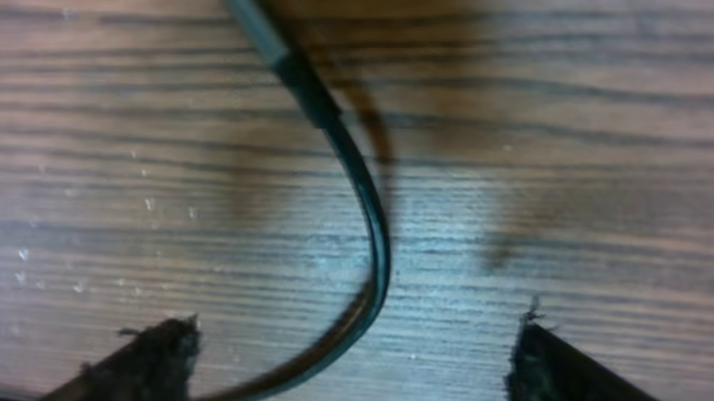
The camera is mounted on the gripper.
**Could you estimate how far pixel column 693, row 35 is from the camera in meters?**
around 0.081 meters

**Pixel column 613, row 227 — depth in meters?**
around 0.102 meters

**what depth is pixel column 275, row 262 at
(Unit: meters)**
around 0.120 meters

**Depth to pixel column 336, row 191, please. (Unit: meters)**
around 0.107 meters

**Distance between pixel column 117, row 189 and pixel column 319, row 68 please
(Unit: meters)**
around 0.069 meters

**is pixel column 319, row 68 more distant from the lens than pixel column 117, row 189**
nope

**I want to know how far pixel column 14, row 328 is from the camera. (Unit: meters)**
around 0.150 meters

